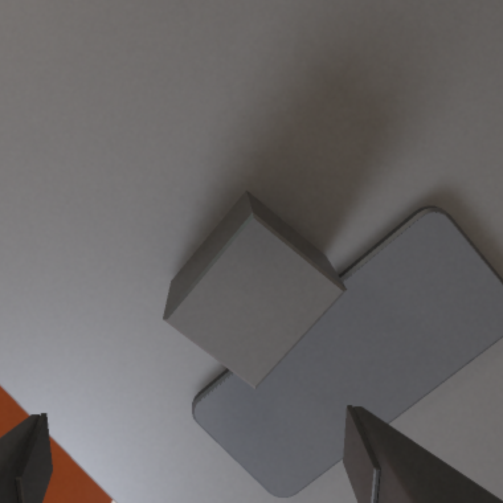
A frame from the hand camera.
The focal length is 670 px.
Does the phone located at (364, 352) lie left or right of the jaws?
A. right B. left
A
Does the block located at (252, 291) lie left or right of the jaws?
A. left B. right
B
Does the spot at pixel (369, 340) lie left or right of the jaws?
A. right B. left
A
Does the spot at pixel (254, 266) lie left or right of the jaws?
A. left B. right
B
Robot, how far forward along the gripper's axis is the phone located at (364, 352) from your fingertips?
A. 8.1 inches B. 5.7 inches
B
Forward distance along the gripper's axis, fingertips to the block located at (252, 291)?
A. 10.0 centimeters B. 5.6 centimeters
A
